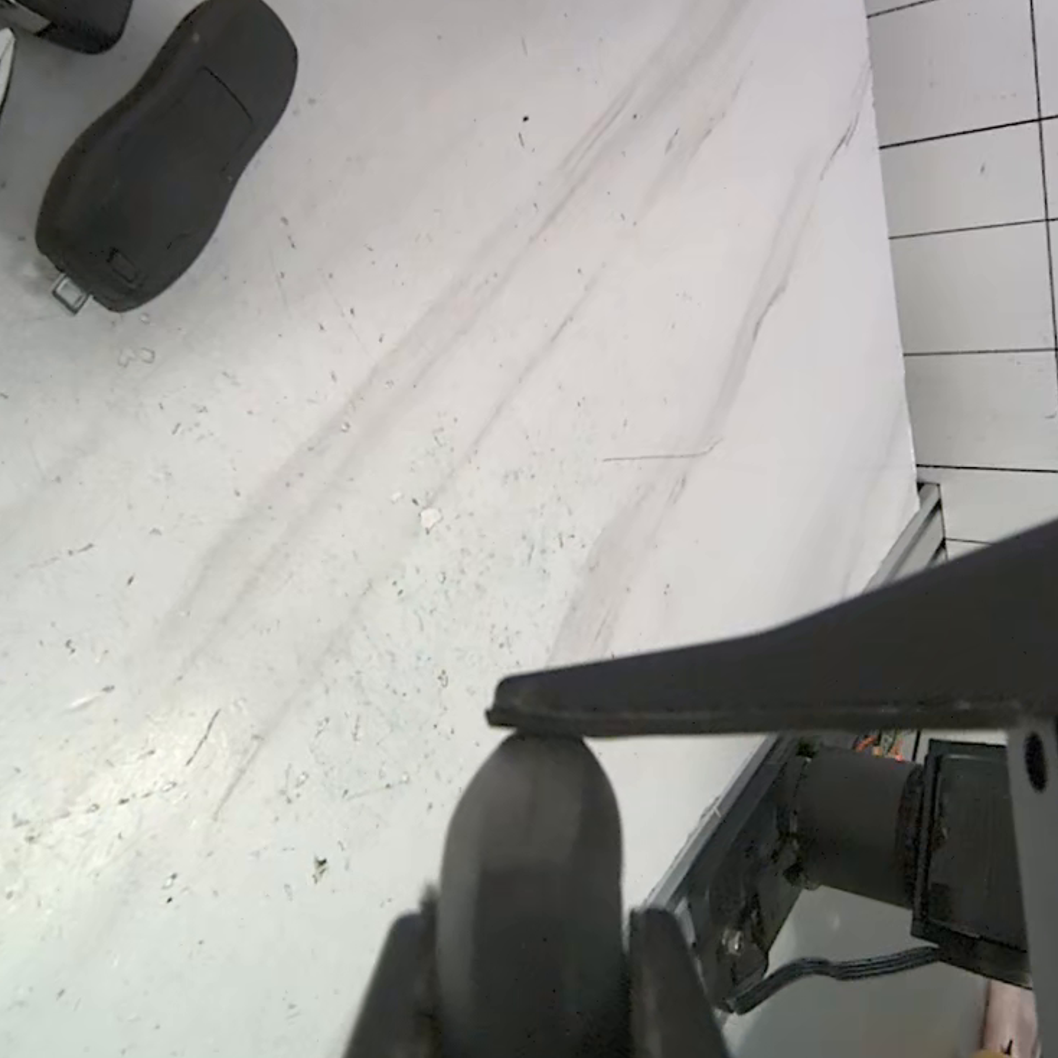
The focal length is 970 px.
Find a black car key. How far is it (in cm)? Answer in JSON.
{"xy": [139, 193], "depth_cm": 23.5}
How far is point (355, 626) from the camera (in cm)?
30.9
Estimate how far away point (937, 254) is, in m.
0.71
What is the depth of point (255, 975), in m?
0.27
